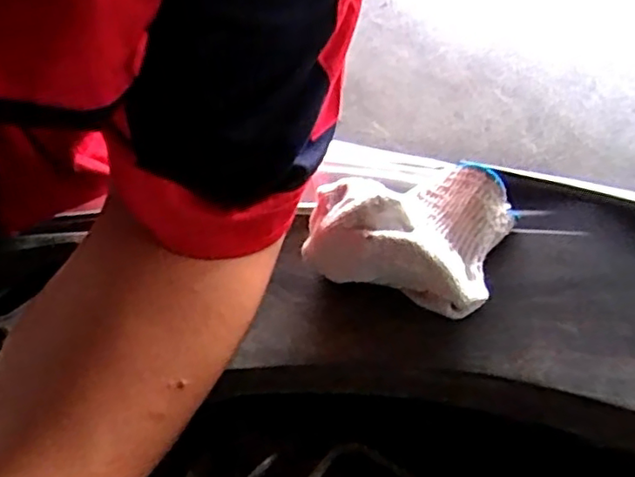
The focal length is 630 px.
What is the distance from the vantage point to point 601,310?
1.021ft

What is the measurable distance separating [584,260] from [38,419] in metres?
0.271

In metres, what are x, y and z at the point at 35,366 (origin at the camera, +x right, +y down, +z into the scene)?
(-0.120, 0.055, 0.274)

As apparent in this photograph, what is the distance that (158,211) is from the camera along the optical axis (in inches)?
10.84

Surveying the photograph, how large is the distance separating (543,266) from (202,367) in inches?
7.22

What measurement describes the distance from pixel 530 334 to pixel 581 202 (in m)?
0.089

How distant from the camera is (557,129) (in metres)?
1.711

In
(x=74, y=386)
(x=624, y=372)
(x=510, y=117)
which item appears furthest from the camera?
(x=510, y=117)

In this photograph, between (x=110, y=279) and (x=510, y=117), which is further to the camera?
(x=510, y=117)

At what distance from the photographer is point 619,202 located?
0.340 m

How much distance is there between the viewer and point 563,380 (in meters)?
0.295

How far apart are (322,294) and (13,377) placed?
15.7 centimetres

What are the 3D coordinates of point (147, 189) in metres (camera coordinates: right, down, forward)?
(-0.072, -0.021, 0.276)

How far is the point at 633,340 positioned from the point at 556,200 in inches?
3.65

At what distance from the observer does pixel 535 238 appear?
337 mm

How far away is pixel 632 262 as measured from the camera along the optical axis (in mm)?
325

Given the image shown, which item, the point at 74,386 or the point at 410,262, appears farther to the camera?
the point at 410,262

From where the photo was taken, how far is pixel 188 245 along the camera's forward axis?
27.6 cm

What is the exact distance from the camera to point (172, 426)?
278mm

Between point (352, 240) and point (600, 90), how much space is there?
1.810 m

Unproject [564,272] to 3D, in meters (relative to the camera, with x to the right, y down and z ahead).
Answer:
(0.131, 0.018, 0.325)

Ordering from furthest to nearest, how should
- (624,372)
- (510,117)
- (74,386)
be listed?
(510,117) → (624,372) → (74,386)

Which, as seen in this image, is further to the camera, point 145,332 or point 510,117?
point 510,117
